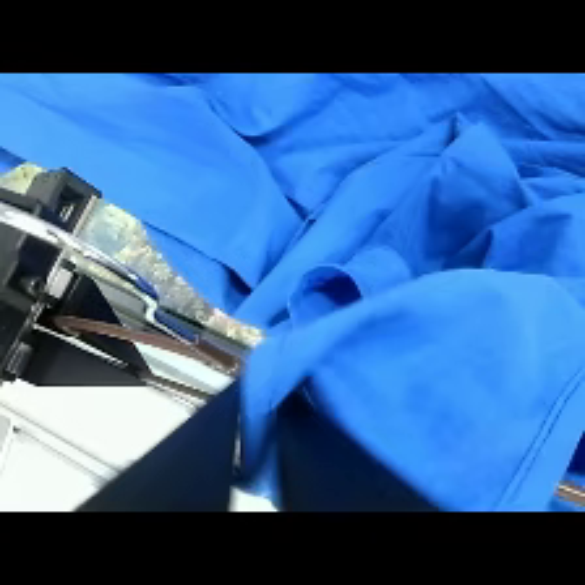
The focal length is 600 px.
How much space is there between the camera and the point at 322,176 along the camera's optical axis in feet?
1.52

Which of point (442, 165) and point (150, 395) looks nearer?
point (442, 165)

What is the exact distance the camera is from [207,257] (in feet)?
1.55

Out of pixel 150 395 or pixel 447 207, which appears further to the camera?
pixel 150 395

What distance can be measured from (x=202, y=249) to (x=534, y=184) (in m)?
0.24

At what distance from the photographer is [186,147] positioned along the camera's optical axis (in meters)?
0.49

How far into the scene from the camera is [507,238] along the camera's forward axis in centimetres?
37.9

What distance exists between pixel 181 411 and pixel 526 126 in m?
0.35

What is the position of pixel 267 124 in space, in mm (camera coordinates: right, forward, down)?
(10, 473, -158)

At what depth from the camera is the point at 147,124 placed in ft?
1.63

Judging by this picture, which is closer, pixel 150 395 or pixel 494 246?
pixel 494 246

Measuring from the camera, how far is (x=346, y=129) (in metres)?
0.46

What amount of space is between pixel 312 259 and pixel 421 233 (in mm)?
77

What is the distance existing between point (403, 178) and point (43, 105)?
322mm

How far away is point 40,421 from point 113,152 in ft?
0.89

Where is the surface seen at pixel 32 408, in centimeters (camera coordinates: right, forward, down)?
(-21.9, 59.2, 8.4)

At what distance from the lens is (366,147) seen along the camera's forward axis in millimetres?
452

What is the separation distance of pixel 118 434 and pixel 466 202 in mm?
362

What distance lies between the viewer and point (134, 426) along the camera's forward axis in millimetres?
551

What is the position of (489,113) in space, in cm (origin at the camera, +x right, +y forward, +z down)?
(16.6, 42.4, -14.9)

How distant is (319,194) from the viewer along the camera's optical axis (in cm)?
46.4
